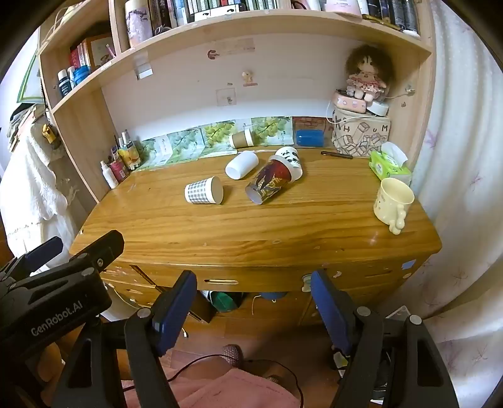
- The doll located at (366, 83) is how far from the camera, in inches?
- The depth is 16 inches.
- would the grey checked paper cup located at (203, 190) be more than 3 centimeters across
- Yep.
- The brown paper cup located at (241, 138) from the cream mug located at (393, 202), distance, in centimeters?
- Around 54 centimeters.
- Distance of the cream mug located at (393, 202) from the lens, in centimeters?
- Looks like 33 centimeters.
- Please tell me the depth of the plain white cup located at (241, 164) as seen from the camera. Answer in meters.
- Roughly 0.53 meters from the viewpoint.
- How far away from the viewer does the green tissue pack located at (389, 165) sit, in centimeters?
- 44 centimeters or so.
